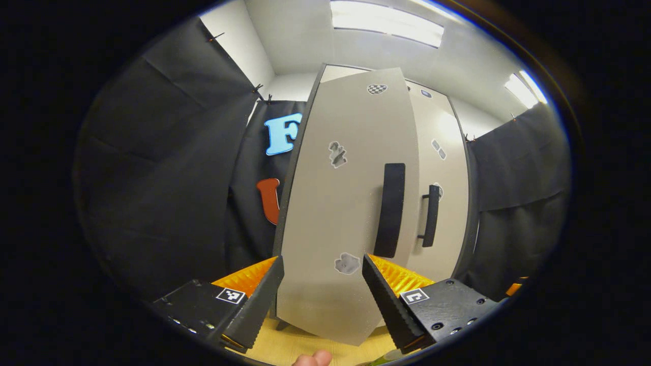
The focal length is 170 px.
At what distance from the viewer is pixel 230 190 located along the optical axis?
94.3 centimetres

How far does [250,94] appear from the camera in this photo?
39.47 inches

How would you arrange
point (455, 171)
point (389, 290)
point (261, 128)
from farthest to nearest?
point (261, 128), point (455, 171), point (389, 290)

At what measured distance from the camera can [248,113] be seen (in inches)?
42.05

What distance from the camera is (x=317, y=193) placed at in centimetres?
32.8

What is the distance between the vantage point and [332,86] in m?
0.403

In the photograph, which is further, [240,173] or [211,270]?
[240,173]

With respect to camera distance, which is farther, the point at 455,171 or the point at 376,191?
the point at 455,171

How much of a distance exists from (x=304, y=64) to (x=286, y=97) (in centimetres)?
72.1

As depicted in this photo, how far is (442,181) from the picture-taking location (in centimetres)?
32.5

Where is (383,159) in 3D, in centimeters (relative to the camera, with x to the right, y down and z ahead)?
(9.6, -5.2, 27.5)

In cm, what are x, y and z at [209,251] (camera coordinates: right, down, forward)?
(-68.8, 43.1, 68.9)

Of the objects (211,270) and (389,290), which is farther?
(211,270)

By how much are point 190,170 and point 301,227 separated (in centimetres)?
68.9

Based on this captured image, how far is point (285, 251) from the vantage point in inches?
12.66

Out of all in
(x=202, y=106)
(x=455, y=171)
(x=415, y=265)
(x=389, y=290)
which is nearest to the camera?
(x=389, y=290)

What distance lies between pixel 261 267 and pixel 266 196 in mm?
955

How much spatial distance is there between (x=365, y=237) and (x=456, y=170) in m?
0.332

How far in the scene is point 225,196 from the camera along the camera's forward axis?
89.0 cm

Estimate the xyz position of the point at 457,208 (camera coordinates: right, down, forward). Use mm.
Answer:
(333, 66, 326)

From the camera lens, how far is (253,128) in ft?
3.660

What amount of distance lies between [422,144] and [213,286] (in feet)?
1.451
